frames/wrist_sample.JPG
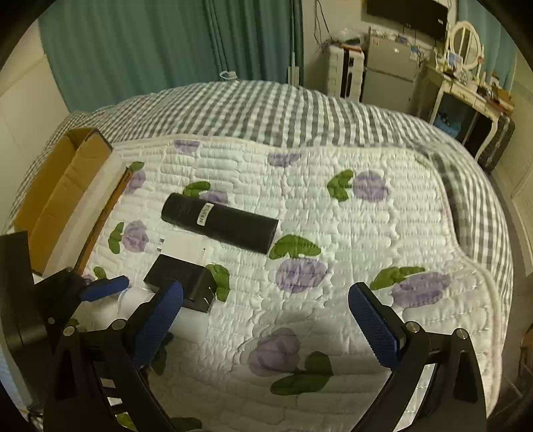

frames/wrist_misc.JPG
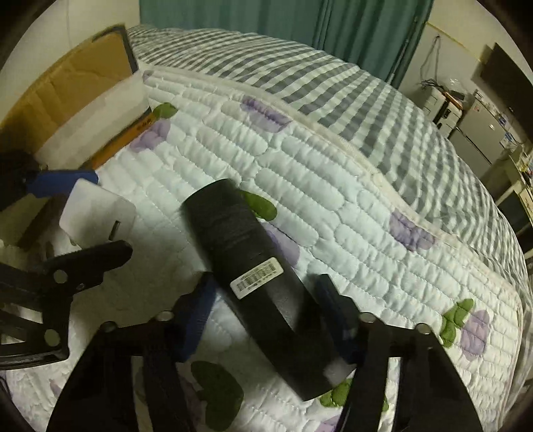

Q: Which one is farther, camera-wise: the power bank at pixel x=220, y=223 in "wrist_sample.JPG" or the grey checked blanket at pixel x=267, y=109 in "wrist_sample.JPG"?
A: the grey checked blanket
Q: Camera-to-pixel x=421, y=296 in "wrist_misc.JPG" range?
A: 10.6cm
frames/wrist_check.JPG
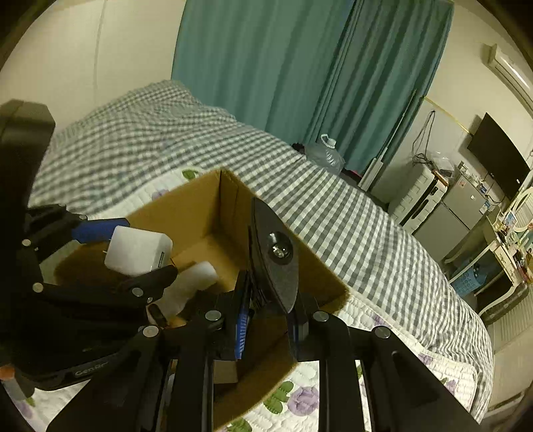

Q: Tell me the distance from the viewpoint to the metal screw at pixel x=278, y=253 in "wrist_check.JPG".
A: 9.0cm
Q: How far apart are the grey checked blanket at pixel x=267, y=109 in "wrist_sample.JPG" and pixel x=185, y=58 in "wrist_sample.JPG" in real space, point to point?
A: 169.6cm
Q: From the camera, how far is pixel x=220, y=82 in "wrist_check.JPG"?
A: 92.5cm
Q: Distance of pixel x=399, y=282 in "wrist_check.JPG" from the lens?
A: 27.9cm
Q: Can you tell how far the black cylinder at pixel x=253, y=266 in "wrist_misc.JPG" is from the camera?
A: 10.4cm
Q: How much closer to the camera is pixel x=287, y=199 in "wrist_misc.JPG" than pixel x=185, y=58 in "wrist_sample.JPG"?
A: 110.0cm
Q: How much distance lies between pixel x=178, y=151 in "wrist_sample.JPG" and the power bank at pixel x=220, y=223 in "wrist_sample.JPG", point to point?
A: 13.2cm
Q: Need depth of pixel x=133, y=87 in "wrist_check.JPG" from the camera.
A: 52.0cm
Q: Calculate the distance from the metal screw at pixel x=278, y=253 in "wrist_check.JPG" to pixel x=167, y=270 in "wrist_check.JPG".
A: 9.0cm
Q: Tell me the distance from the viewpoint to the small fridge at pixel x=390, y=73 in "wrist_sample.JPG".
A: 100.8cm
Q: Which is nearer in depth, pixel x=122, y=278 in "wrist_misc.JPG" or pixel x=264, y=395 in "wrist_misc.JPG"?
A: pixel x=264, y=395 in "wrist_misc.JPG"
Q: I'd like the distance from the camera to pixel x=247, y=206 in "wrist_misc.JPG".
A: 12.4cm
